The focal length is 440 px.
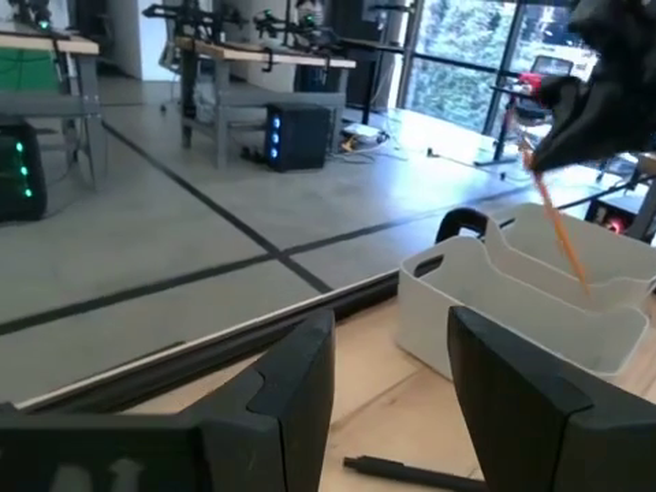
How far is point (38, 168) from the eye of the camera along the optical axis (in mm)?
2300

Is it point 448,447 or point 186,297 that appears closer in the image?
point 448,447

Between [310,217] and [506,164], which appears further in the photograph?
[506,164]

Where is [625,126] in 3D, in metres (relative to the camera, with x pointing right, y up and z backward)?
(0.222, 0.089, -0.318)

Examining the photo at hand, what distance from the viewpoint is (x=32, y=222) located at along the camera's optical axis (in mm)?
2258

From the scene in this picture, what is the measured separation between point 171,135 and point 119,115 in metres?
0.773

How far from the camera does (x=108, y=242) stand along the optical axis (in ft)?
7.078

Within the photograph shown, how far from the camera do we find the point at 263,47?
3.263 meters

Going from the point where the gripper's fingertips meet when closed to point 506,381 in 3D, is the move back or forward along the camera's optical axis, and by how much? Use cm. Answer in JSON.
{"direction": "back", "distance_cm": 3.6}

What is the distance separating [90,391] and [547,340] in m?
0.411

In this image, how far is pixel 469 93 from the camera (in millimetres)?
4486

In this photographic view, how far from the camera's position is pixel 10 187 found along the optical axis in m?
2.224

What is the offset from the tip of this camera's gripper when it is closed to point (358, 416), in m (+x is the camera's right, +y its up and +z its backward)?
(0.009, -0.112, -0.232)

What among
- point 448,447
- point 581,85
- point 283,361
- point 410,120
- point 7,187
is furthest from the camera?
point 410,120

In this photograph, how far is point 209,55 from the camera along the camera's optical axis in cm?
304.9

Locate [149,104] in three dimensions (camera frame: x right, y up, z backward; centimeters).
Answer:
(-190.4, 151.4, -482.8)

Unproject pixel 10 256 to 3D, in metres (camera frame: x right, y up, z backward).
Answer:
(-1.378, -0.045, -1.974)

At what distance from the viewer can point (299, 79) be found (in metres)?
3.744

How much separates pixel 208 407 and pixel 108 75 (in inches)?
251.82

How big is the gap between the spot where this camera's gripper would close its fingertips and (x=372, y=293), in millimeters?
371

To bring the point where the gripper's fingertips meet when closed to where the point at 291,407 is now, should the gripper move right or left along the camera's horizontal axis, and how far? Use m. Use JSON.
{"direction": "left", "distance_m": 0.021}

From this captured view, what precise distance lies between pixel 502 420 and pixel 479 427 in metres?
0.011

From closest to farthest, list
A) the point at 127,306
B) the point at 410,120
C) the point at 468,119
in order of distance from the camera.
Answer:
the point at 127,306
the point at 468,119
the point at 410,120

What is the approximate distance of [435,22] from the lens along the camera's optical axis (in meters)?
4.529

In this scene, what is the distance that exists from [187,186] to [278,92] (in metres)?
1.049

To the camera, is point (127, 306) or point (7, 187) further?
point (7, 187)

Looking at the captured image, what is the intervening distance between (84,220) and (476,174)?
3104 millimetres
